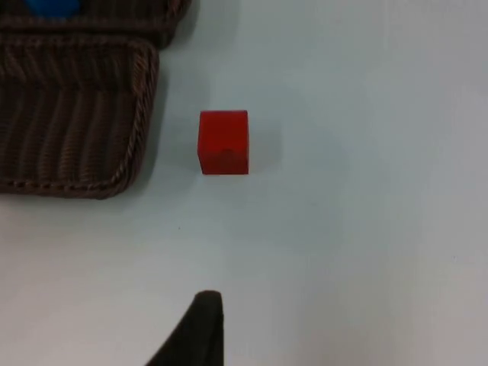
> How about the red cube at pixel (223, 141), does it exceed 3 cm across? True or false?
true
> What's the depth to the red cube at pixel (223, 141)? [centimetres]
45.1 cm
